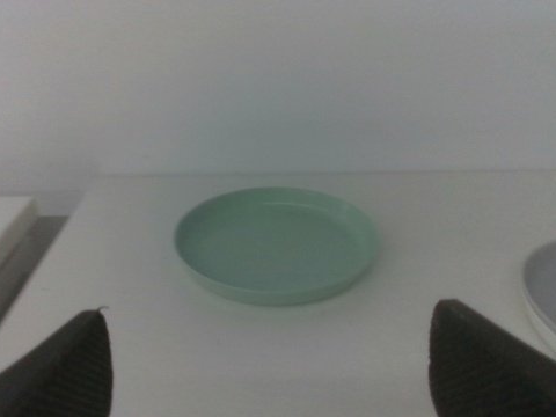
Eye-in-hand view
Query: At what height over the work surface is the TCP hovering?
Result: 0.18 m
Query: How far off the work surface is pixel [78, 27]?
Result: 0.17 m
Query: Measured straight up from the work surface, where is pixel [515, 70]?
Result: 0.12 m
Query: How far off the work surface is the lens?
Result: 0.26 m
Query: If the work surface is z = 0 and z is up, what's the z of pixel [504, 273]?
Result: 0.00 m
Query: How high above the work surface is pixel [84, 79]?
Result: 0.12 m
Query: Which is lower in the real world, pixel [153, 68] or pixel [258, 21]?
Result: pixel [153, 68]
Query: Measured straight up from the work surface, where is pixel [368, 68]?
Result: 0.13 m
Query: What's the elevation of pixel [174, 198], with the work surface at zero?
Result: 0.00 m
